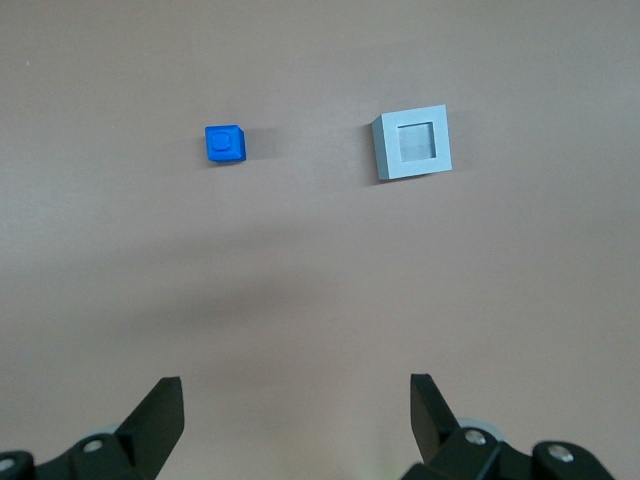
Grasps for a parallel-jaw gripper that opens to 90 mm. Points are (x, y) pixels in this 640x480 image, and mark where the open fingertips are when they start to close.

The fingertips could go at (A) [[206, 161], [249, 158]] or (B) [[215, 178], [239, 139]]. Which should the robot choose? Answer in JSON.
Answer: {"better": "A", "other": "finger_hits_object"}

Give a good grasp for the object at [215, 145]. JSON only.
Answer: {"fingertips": [[203, 147], [249, 143]]}

